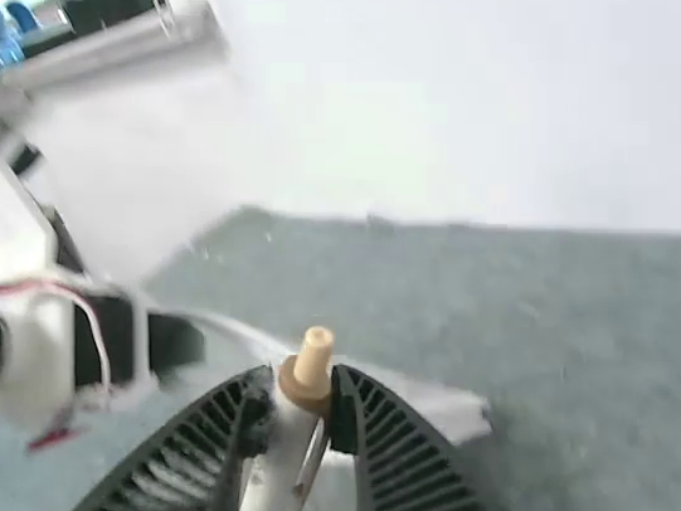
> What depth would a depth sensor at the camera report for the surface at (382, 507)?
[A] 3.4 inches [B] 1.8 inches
[A]
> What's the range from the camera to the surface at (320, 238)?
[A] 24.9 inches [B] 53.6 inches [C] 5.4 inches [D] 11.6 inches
[A]
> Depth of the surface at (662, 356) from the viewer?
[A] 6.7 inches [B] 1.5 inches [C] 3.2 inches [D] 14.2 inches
[D]
